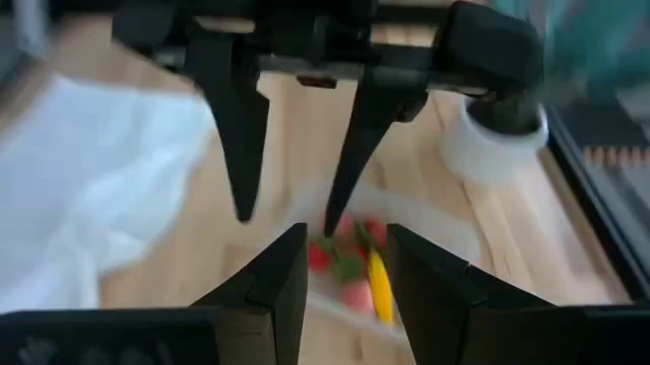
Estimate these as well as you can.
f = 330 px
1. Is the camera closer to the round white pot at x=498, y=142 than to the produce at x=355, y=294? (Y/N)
N
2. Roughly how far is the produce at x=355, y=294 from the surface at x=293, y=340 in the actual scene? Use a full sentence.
As the crow flies, the produce at x=355, y=294 to the surface at x=293, y=340 is 9.2 in.
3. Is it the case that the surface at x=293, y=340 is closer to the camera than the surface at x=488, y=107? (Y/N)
Y
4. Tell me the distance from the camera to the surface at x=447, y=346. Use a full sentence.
In this image, the depth of the surface at x=447, y=346 is roughly 2.7 in.
